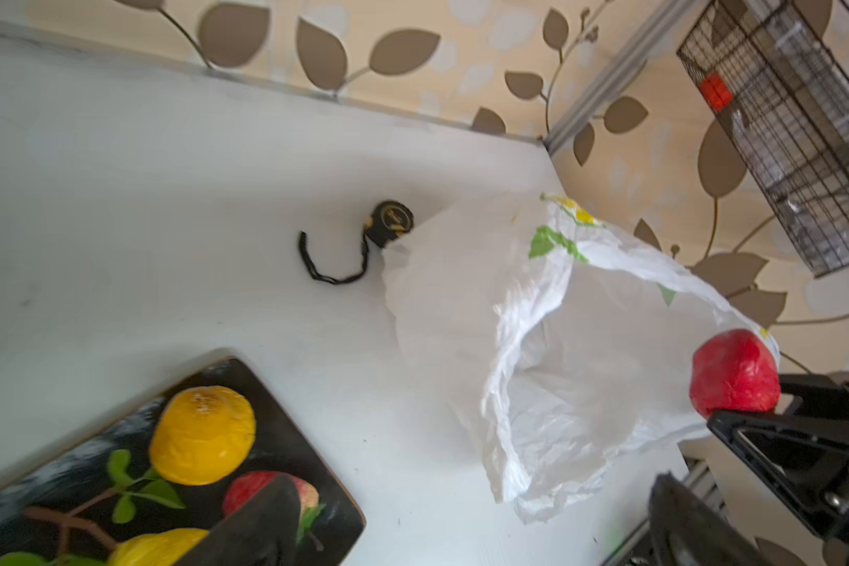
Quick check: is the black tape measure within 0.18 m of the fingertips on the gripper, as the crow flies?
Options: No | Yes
No
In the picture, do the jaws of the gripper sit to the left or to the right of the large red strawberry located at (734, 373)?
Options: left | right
left
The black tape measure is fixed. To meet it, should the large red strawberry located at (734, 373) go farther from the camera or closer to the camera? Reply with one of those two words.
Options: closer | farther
farther
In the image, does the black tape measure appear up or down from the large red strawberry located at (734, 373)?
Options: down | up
up
